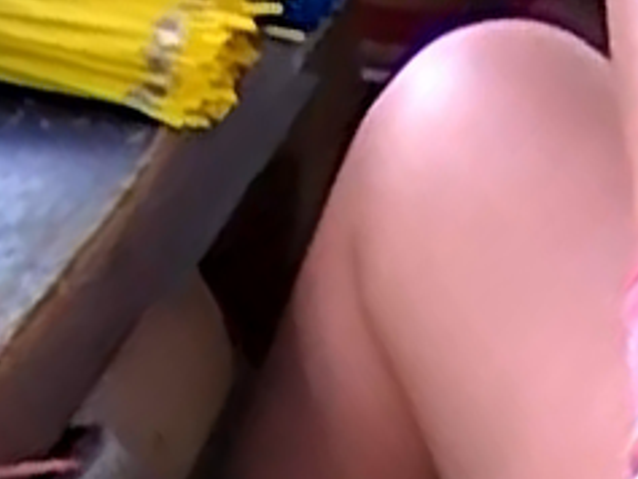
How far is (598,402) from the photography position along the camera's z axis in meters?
0.596

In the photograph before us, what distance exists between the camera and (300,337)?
67.3 centimetres

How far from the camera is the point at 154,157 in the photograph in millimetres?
629

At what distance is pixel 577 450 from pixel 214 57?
0.198m

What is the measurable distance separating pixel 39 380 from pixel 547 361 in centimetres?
17.3

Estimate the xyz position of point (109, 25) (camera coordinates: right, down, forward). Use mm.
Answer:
(-83, -85, 692)

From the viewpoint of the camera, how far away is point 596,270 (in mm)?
605

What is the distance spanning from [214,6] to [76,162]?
10.5 cm

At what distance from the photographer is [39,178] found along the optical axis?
0.612 meters

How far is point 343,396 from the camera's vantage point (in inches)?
25.61

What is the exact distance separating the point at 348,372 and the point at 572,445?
9.3 cm

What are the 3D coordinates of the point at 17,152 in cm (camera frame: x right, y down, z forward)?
(-11.0, -3.2, 63.6)

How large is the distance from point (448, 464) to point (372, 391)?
51 mm

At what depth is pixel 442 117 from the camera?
642 mm

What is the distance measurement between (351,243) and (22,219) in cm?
12.6

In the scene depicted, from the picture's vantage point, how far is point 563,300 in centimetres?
60.3

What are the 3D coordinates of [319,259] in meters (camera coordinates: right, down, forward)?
(0.000, 0.008, 0.675)

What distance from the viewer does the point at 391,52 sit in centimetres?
149.6
